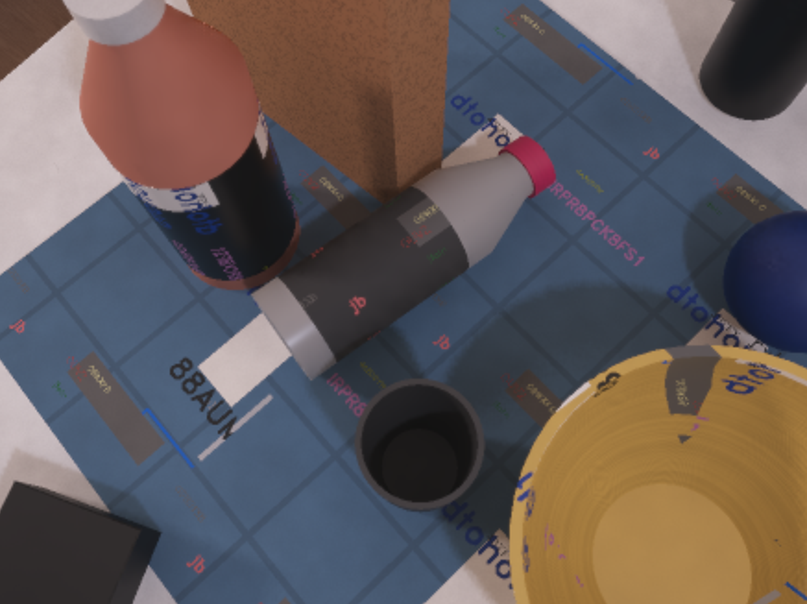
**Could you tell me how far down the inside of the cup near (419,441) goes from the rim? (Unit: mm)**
76 millimetres

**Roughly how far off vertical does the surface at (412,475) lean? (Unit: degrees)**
90 degrees

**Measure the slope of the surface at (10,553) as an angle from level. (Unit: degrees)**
0 degrees

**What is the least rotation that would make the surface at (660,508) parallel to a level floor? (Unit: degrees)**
0 degrees

